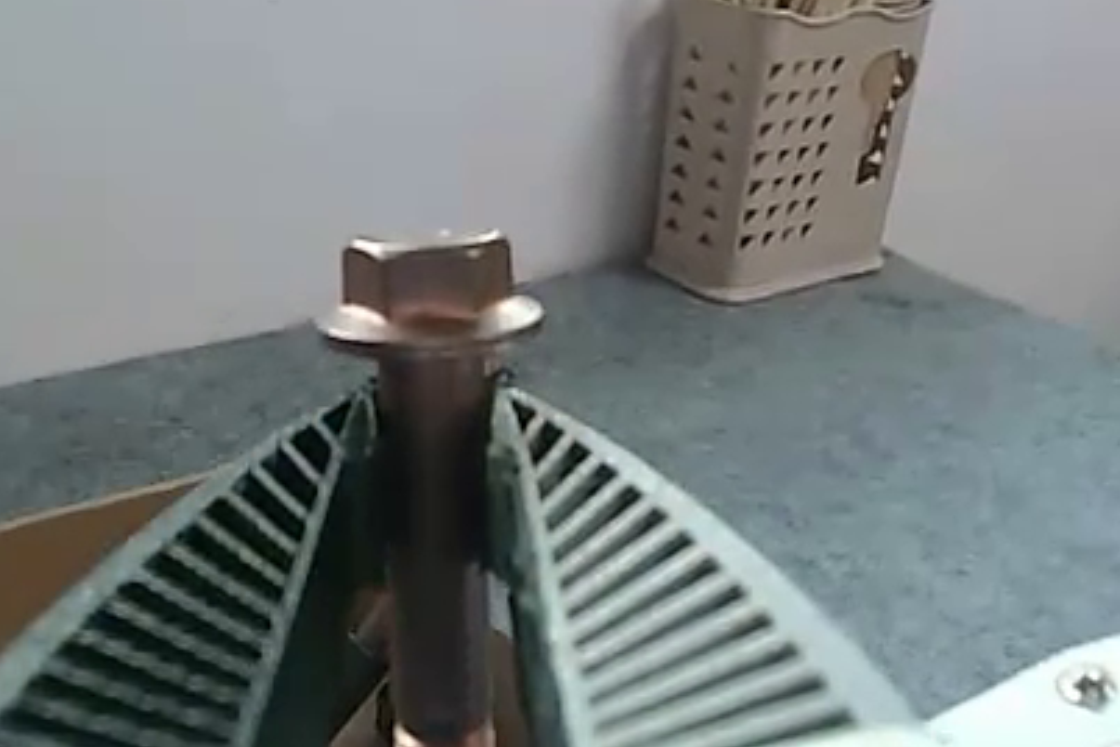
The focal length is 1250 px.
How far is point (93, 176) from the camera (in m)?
0.494
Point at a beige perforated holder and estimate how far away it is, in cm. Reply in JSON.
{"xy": [787, 104], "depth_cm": 59.9}
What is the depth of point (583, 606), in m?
0.091
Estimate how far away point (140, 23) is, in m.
0.484
